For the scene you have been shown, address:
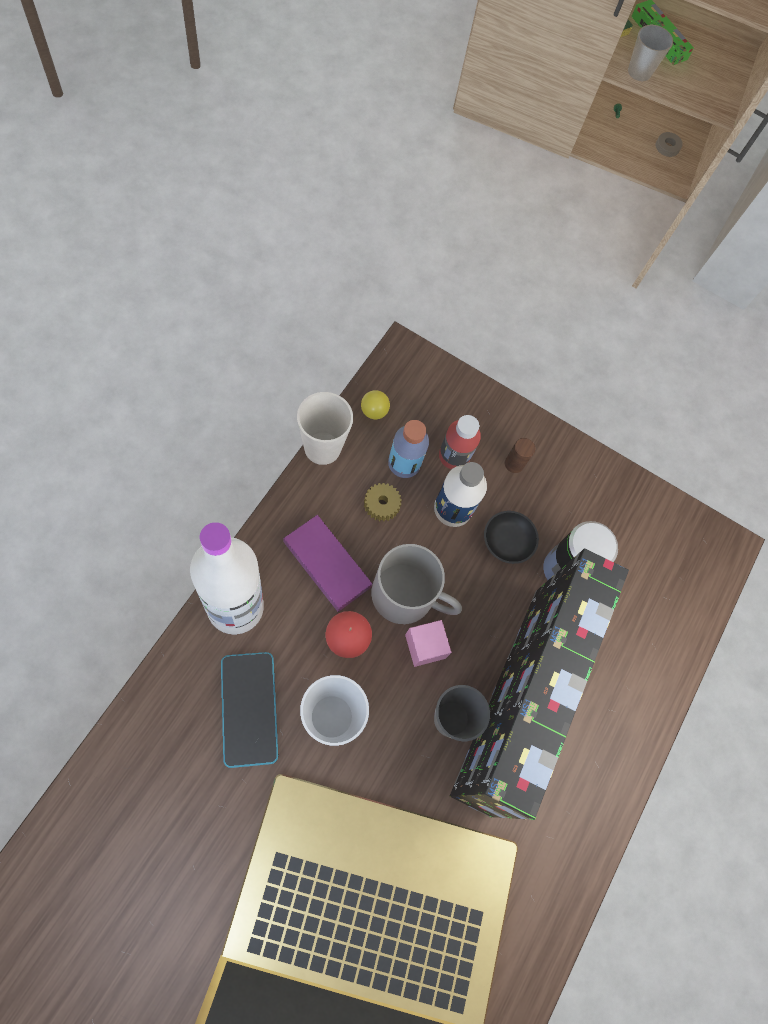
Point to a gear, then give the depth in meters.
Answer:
(387, 497), 1.134 meters

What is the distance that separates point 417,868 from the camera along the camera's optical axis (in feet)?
3.203

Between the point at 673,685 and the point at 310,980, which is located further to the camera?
the point at 673,685

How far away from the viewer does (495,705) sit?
101.0cm

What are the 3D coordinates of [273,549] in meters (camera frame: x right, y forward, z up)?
(-0.154, 1.109, -0.052)

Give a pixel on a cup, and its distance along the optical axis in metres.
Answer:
[324,425], 1.158 metres

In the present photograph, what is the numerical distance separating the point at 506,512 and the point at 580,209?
1.380 meters

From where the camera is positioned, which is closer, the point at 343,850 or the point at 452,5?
the point at 343,850

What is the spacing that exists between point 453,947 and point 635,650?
0.454 metres

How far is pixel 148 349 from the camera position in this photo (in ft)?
6.218

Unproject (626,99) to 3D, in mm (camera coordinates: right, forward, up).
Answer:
(711, 2331, 1210)

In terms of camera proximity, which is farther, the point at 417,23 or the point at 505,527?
the point at 417,23

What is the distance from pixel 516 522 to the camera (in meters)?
1.153

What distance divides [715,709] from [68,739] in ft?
4.468

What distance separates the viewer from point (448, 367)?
1.241m

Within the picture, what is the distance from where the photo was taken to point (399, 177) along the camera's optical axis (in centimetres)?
215.6

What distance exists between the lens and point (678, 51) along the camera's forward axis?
79.11 inches

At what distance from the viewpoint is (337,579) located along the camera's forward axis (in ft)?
3.550

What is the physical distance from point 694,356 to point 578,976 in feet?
4.801
